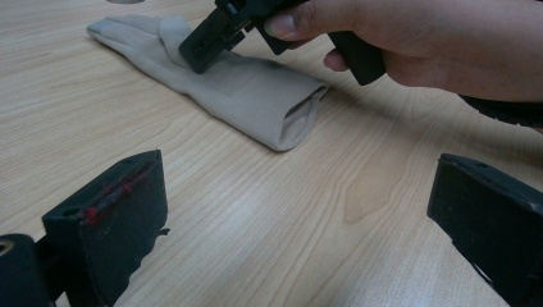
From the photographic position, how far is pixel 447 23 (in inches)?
5.98

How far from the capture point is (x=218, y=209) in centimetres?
14.5

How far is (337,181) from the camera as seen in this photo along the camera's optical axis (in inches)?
6.63

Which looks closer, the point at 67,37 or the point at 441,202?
the point at 441,202

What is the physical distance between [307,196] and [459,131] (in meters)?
0.152

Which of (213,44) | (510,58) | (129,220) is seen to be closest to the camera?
(129,220)

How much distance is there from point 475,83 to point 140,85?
0.777ft

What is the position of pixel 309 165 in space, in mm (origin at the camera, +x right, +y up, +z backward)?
(24, -7, -175)

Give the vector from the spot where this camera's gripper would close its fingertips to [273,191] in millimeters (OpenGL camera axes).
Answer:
(-9, -14, -44)

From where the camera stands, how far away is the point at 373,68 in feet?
0.647

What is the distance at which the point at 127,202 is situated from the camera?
0.067 m

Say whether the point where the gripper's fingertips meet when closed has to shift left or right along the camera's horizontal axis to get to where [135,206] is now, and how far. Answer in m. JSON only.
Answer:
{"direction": "left", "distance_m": 0.044}

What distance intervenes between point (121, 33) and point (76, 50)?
0.149 ft

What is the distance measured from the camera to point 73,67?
232 millimetres

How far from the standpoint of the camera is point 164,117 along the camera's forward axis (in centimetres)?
19.6

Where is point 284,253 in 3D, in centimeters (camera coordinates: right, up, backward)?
(0.6, -4.7, -13.0)

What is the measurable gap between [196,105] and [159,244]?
0.114 m

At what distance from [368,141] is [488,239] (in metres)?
0.134

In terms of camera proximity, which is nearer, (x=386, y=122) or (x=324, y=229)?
(x=324, y=229)

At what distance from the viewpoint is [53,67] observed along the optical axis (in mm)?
229

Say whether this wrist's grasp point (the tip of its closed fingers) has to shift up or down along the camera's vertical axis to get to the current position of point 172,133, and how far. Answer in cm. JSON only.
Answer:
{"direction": "up", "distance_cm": 2.1}

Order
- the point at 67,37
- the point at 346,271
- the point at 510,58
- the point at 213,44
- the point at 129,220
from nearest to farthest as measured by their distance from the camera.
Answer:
the point at 129,220 < the point at 346,271 < the point at 510,58 < the point at 213,44 < the point at 67,37

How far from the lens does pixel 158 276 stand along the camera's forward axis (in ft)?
0.382

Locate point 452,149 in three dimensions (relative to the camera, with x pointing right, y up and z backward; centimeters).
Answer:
(13.3, 0.4, -20.3)

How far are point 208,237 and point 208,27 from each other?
146mm

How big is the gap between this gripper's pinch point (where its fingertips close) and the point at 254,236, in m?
0.043

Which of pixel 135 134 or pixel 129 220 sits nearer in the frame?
pixel 129 220
